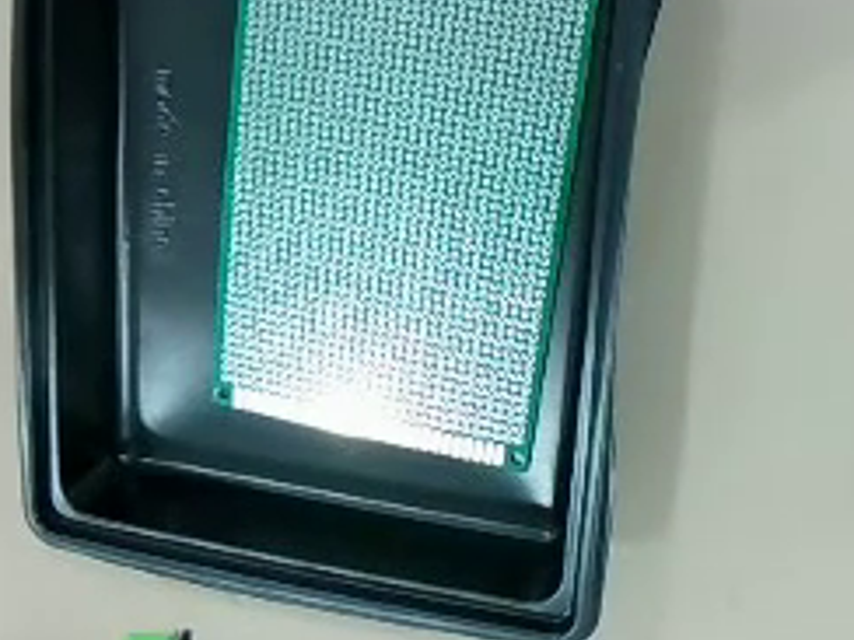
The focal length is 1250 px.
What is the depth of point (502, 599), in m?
0.271
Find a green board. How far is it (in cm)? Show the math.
Location: (407, 50)
Endpoints: (228, 158), (564, 206)
Size in pixels = sqrt((564 - 228)^2 + (206 - 158)^2) = 339 px
Actual size ≈ 7.9 cm
Depth = focal length * actual size / size in pixels = 1250 * 7.9 / 339 = 29.1 cm
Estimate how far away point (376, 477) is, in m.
0.297
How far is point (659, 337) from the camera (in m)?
0.273
